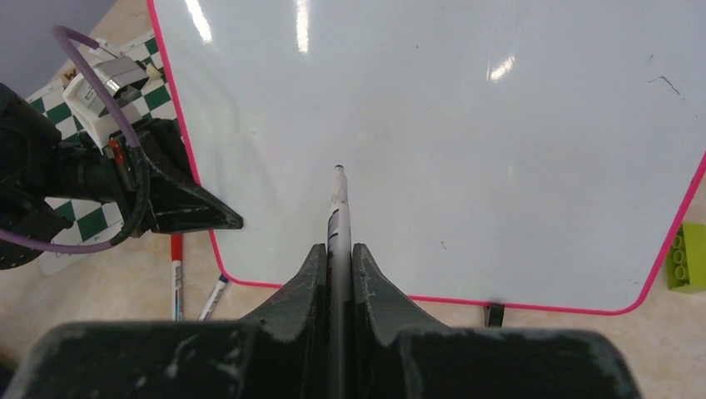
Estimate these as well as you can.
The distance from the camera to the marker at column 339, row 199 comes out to 6in.
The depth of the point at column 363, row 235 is 13in.
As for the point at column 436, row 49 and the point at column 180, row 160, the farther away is the point at column 180, row 160.
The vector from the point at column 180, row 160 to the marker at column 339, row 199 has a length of 10in.
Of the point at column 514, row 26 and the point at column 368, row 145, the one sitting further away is the point at column 368, row 145.
